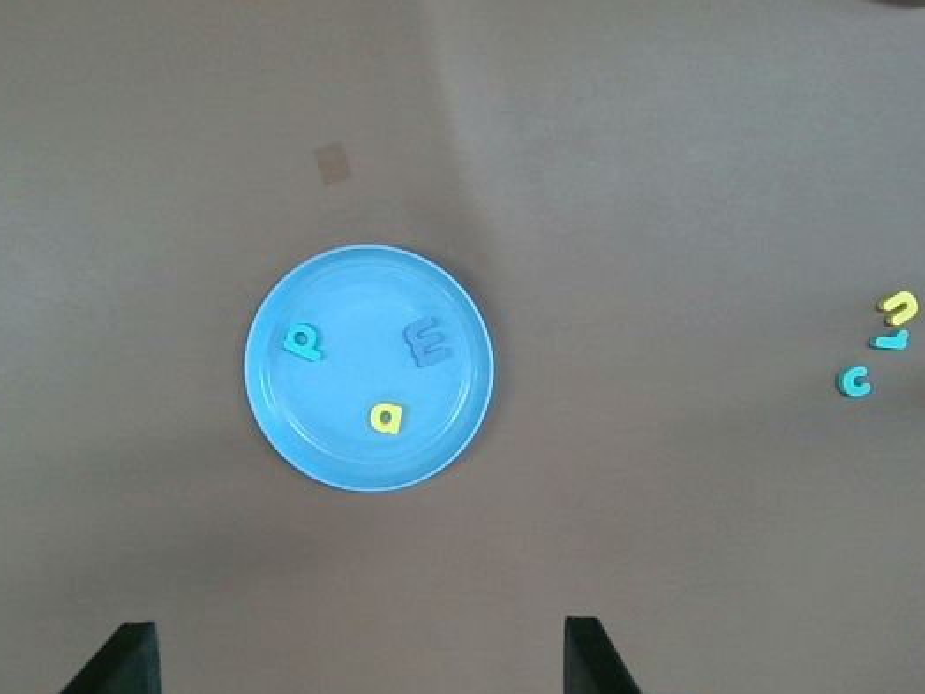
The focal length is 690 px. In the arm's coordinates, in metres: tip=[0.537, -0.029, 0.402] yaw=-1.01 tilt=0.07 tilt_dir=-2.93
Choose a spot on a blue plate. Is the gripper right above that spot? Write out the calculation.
Blue plate: at (369, 348)
Where the gripper would land: (407, 375)
Offset right in the image ~ -0.030 m
Offset up in the image ~ 0.022 m
Image right, in the arm's axes = (cos(yaw), sin(yaw)) = (cos(-1.01), sin(-1.01)) = (0.532, -0.847)
Image up, in the arm's axes = (-sin(yaw), cos(yaw)) = (0.847, 0.532)
Move = offset right * image right + offset up * image up = -0.030 * (0.532, -0.847) + 0.022 * (0.847, 0.532) = (0.003, 0.037) m
New position = tip + move = (0.537, -0.029) + (0.003, 0.037) = (0.540, 0.008) m
Length of the move = sqrt(0.003**2 + 0.037**2) = 0.037 m
Lined up (within 0.02 m)? 0.037 >= 0.02, so no
